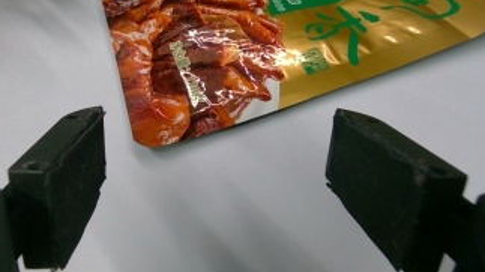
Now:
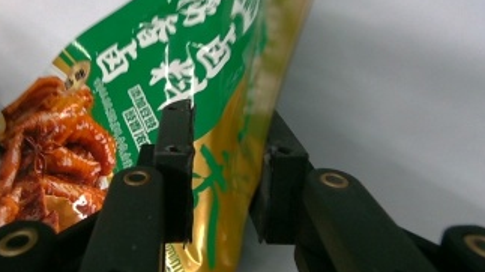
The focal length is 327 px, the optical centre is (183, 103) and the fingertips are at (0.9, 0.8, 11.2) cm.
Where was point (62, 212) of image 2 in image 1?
[222, 23]
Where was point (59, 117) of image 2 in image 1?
out of view
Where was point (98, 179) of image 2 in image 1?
[254, 8]
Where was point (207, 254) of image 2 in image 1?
[349, 58]
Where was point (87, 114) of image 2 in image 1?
out of view
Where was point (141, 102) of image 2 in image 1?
out of view
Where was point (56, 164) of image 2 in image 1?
out of view
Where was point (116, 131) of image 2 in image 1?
out of view
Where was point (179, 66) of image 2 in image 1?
out of view
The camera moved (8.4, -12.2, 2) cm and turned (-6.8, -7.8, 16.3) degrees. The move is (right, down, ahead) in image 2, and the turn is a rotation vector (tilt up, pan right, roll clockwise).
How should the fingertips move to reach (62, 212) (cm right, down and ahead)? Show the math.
Match in image 1: (222, 23)
Lens distortion: small
With the camera's turn undone = (222, 23) rotated by (6.8, 7.8, -16.3) degrees = (239, -36)
Shift in y = -36 - 212 = -248 px
Pixels from centre = -36 - 103 = -139 px
Depth = (focal length * move down - pixels from centre * move ahead) / shift = (327 * (-12.2) - (-139) * 2) / (-248) = (-3989.4 - (-278)) / (-248) = -3711.4 / (-248) = 15.0 cm
Right of the camera = (x - centre x) * depth / focal length = (62 - 183) * 15.0 / 327 = -5.6 cm
Down from the camera = (y - centre y) * depth / focal length = (212 - 103) * 15.0 / 327 = 5.0 cm
Offset = (right, down, depth) - fingertips = (-5.6, 5.0, 15.0) - (0.9, 0.8, 11.2) = (-6.5, 4.2, 3.8) cm
If I closed now, would that point be between the fingertips? no
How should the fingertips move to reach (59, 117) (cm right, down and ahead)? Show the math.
Match in image 1: out of view, so can't triangulate
Estimated depth: about 17.8 cm
Right of the camera = (x - centre x) * depth / focal length = (59 - 183) * 17.8 / 327 = -6.7 cm
Down from the camera = (y - centre y) * depth / focal length = (117 - 103) * 17.8 / 327 = 0.8 cm
Offset = (right, down, depth) - fingertips = (-6.7, 0.8, 17.8) - (0.9, 0.8, 11.2) = (-7.6, 0.0, 6.6) cm
If I closed now, would that point be between the fingertips? no
